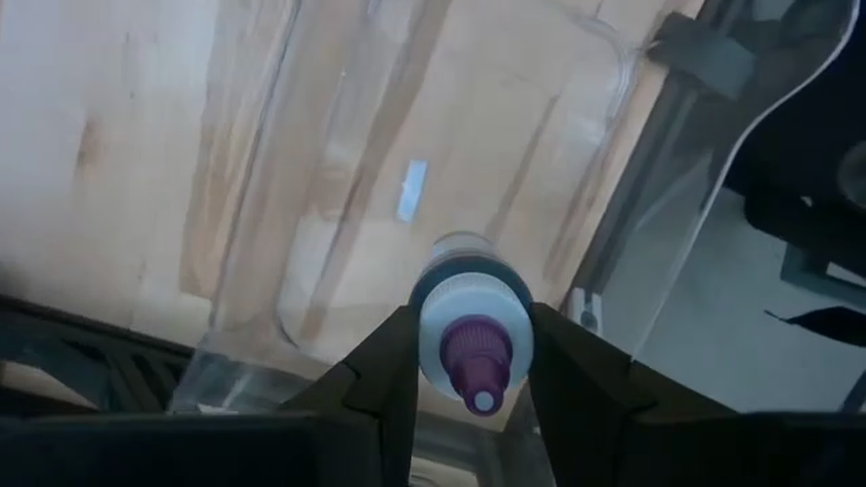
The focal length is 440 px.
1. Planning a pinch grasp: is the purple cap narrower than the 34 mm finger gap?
yes
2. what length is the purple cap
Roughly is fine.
roughly 21 mm
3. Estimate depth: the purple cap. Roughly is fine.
roughly 91 mm
